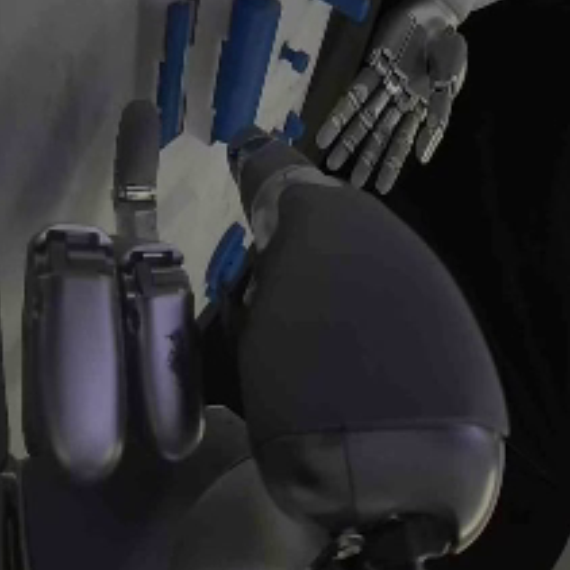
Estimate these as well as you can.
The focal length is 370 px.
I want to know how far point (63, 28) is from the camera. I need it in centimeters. 8.6 centimeters
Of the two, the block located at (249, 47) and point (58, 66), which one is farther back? the block located at (249, 47)
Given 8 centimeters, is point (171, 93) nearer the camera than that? no
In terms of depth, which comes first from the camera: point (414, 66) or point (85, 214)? point (85, 214)
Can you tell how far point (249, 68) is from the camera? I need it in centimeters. 16.4 centimeters
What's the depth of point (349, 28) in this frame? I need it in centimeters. 47.1 centimeters
